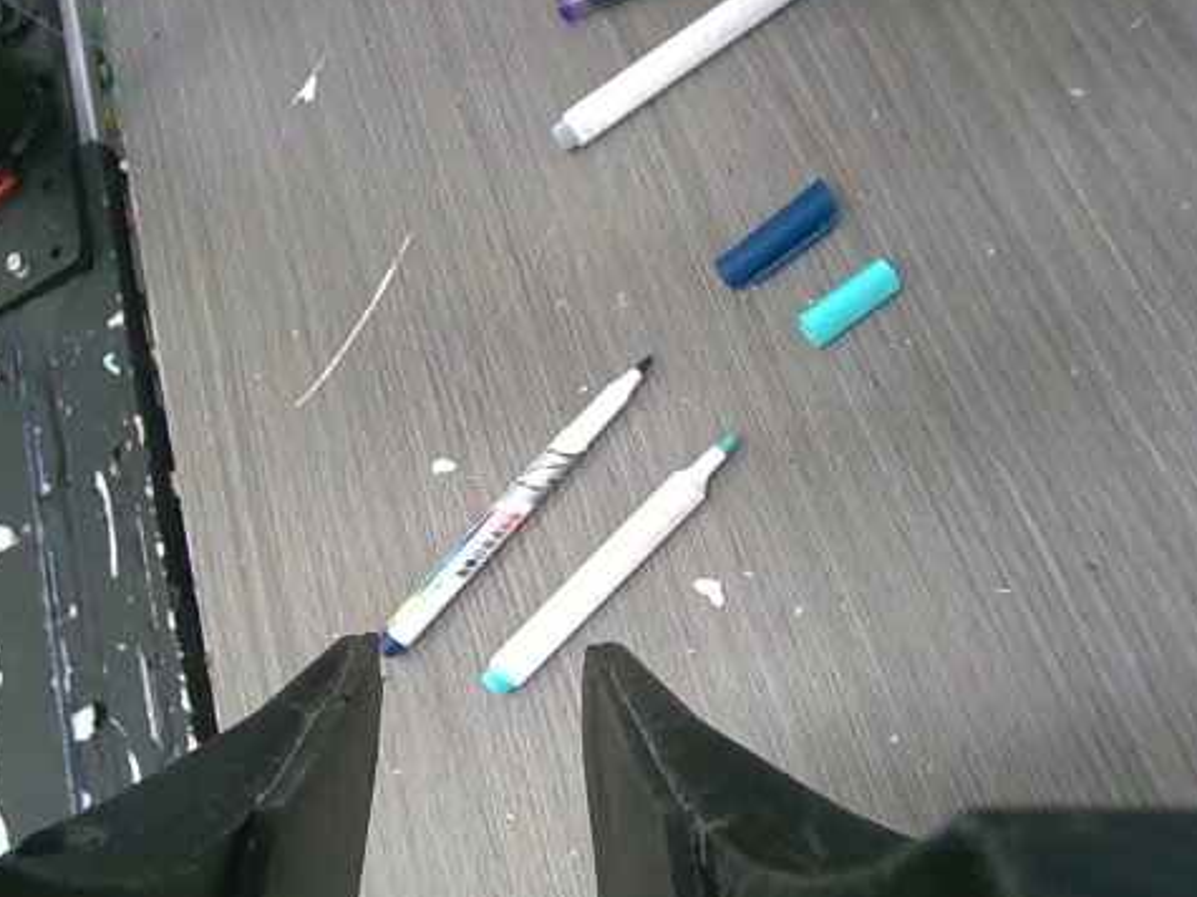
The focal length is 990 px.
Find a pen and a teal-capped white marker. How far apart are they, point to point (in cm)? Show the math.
Pen: pixel (575, 437), depth ≈ 32.9 cm
Teal-capped white marker: pixel (626, 550), depth ≈ 31.5 cm
Gap in the image plane ≈ 4.0 cm
Depth gap = 32.9 - 31.5 = 1.4 cm
Distance = sqrt(gap in the image plane^2 + depth gap^2) = sqrt(4.0^2 + 1.4^2) = 4.2 cm
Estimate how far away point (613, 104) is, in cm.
34.9
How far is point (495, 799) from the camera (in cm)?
32.3
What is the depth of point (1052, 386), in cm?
28.0
